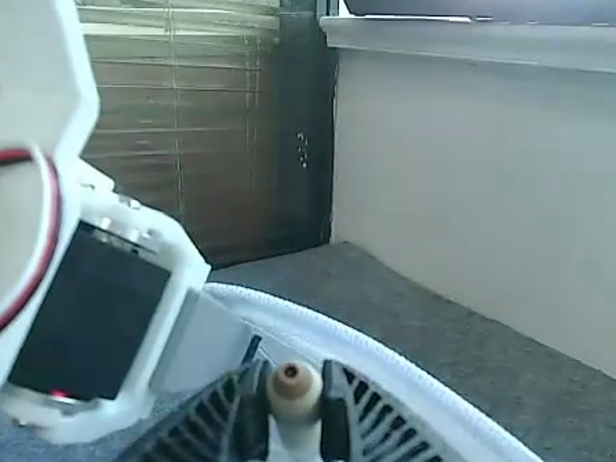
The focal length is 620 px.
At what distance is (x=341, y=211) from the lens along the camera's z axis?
0.781m

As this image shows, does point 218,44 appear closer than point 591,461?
No

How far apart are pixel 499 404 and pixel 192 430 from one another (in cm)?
40.6

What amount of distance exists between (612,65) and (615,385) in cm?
24.8

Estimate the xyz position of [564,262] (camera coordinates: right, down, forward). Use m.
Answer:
(0.219, 0.027, 0.524)

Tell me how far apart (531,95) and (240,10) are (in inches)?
13.85

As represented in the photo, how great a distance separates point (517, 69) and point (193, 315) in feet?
1.429

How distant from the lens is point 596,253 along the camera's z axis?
1.631 feet

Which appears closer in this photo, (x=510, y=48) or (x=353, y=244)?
(x=510, y=48)

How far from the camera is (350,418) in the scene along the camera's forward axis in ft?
0.360

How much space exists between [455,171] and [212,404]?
531 millimetres

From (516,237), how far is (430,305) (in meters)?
0.113

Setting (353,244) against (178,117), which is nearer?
(178,117)

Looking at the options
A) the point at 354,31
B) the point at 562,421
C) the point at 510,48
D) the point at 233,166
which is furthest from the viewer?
the point at 233,166

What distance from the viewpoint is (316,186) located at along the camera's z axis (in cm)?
78.3

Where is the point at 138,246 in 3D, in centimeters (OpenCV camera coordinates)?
(-4.7, 0.4, 17.5)

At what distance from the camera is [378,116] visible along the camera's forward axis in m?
0.693

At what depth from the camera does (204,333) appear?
0.189 metres

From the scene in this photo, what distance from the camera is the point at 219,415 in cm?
11.0

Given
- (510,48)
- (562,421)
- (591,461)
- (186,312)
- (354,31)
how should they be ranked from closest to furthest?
(186,312), (591,461), (562,421), (510,48), (354,31)

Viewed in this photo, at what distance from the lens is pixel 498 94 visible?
1.810 feet

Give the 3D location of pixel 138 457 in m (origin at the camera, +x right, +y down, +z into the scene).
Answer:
(-0.026, 0.035, 0.096)

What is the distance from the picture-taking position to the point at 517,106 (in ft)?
1.761
